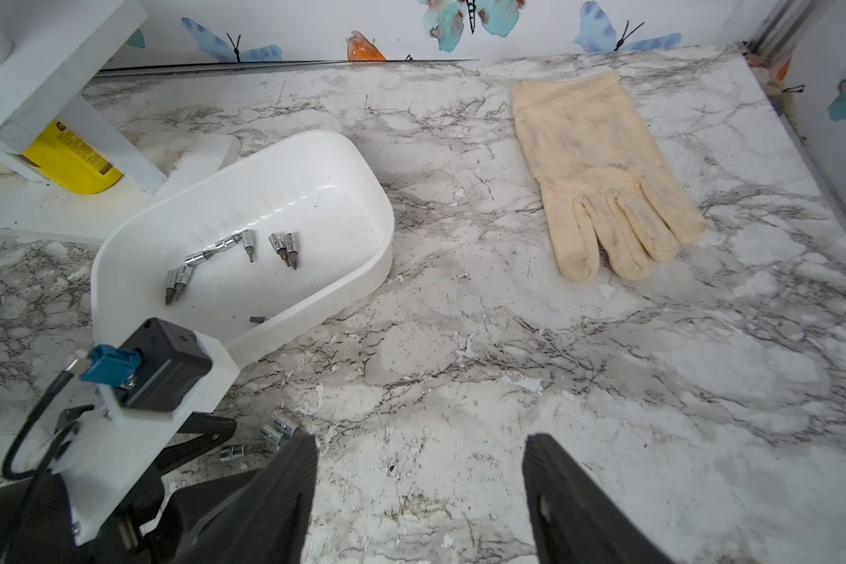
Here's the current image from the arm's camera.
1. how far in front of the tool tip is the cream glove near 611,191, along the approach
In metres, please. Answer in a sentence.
The fingertips would come level with the cream glove near 611,191 after a forward move of 0.258 metres.
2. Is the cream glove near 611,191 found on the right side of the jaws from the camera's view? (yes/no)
yes
